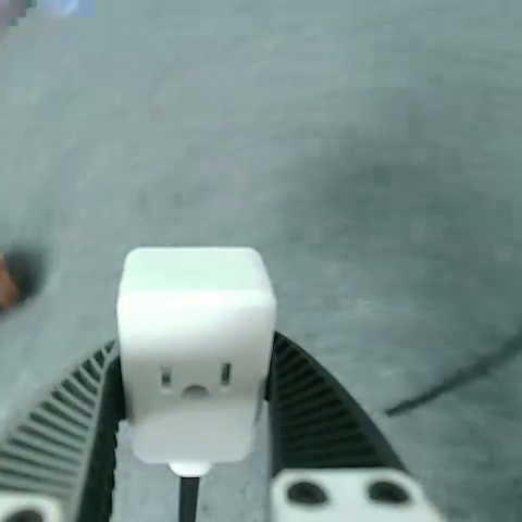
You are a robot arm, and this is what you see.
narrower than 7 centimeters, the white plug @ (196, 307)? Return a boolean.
true

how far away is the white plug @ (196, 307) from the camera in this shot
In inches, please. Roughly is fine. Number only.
4

